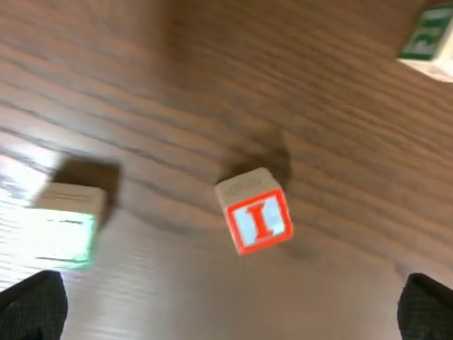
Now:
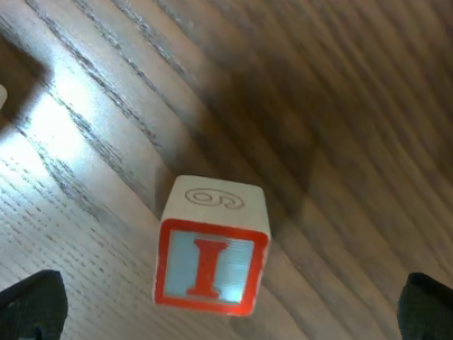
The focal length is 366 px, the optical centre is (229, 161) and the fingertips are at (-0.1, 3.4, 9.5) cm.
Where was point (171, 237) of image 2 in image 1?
[234, 215]
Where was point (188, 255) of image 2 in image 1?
[247, 219]
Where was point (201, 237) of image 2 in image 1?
[248, 207]
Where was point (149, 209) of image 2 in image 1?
[210, 212]
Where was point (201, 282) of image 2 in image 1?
[260, 230]
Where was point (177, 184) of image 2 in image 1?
[219, 189]
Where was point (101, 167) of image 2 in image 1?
[171, 204]
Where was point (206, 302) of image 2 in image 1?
[267, 240]
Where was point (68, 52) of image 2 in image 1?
[126, 150]
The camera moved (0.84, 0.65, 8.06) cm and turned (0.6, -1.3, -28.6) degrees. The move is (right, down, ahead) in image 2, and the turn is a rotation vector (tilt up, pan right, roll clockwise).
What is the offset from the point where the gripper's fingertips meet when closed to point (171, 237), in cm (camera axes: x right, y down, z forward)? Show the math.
In image 1: (234, 215)
Lens distortion: small
With the camera's turn undone = (234, 215) rotated by (-0.6, 1.3, 28.6) degrees = (215, 217)
Disparity in x = 215 - 171 = 44 px
Pixels from centre = 215 - 229 = -14 px
Depth = (focal length * move right - pixels from centre * move ahead) / disparity = (366 * 0.84 - (-14) * 8.06) / 44 = (307.44 - (-112.84)) / 44 = 420.28 / 44 = 9.6 cm
Right of the camera = (x - centre x) * depth / focal length = (171 - 229) * 9.6 / 366 = -1.5 cm
Down from the camera = (y - centre y) * depth / focal length = (237 - 161) * 9.6 / 366 = 2.0 cm
From the fingertips = (right, down, depth) - fingertips = (-1.5, 2.0, 9.6) - (-0.1, 3.4, 9.5) = (-1.4, -1.4, 0.1) cm
Between the fingers? maybe
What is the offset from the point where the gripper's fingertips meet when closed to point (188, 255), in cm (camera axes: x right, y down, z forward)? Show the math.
In image 1: (247, 219)
Lens distortion: small
With the camera's turn undone = (247, 219) rotated by (-0.6, 1.3, 28.6) degrees = (224, 226)
Disparity in x = 224 - 188 = 36 px
Pixels from centre = 224 - 229 = -5 px
Depth = (focal length * move right - pixels from centre * move ahead) / disparity = (366 * 0.84 - (-5) * 8.06) / 36 = (307.44 - (-40.3)) / 36 = 347.74 / 36 = 9.7 cm
Right of the camera = (x - centre x) * depth / focal length = (188 - 229) * 9.7 / 366 = -1.1 cm
Down from the camera = (y - centre y) * depth / focal length = (255 - 161) * 9.7 / 366 = 2.5 cm
From the fingertips = (right, down, depth) - fingertips = (-1.1, 2.5, 9.7) - (-0.1, 3.4, 9.5) = (-1.0, -0.9, 0.2) cm
Between the fingers? yes
